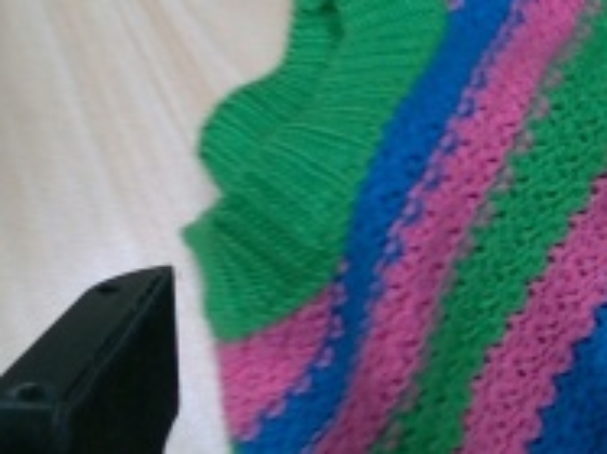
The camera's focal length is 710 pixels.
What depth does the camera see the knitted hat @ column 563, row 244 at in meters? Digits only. 0.124
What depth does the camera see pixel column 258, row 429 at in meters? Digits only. 0.131
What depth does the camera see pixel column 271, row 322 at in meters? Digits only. 0.133
